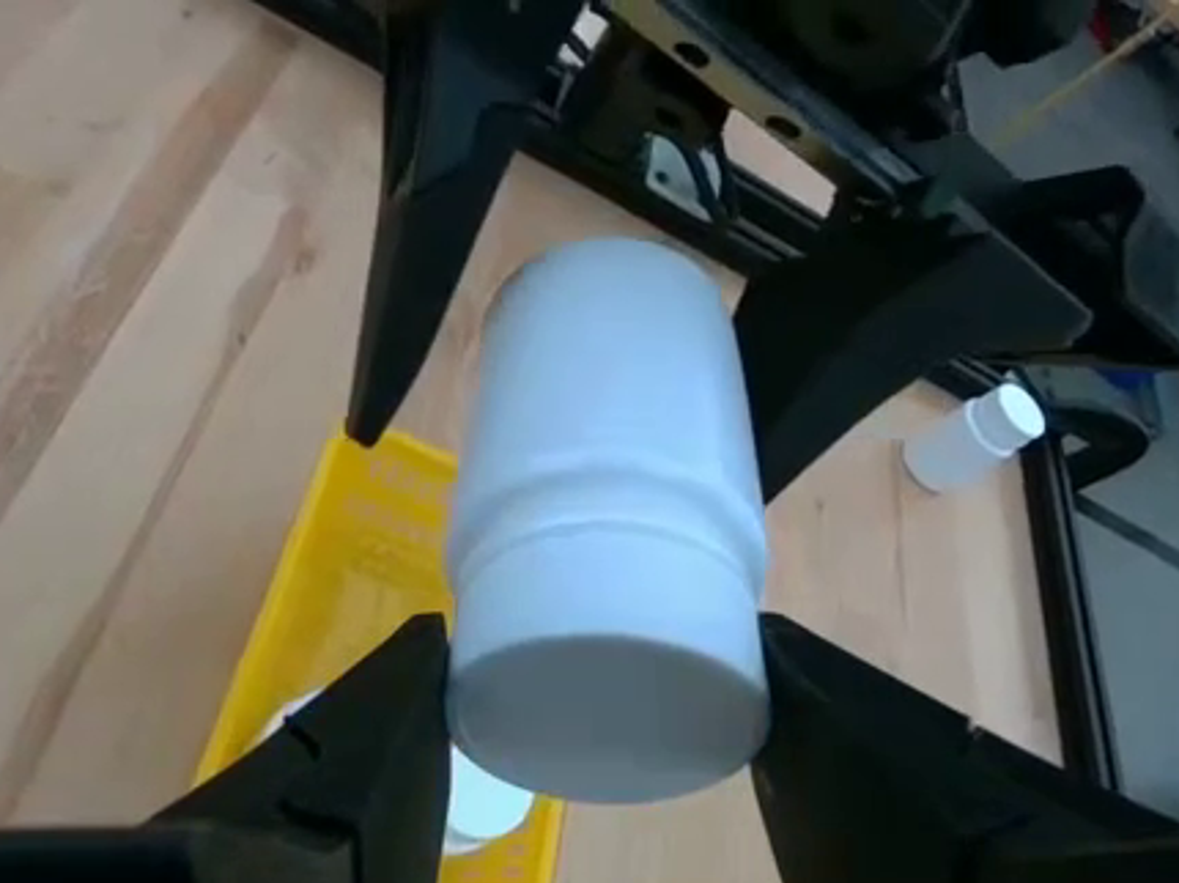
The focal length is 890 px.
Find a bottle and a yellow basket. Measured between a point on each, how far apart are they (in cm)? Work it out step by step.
Bottle: pixel (607, 697), depth ~ 8.9 cm
Yellow basket: pixel (357, 574), depth ~ 35.7 cm
Gap in the image plane ~ 7.0 cm
Depth gap = 35.7 - 8.9 = 26.8 cm
Distance = sqrt(gap in the image plane**2 + depth gap**2) = sqrt(7.0**2 + 26.8**2) = 27.7 cm
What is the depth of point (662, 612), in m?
0.09
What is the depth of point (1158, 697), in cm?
201.1
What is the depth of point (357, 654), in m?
0.34
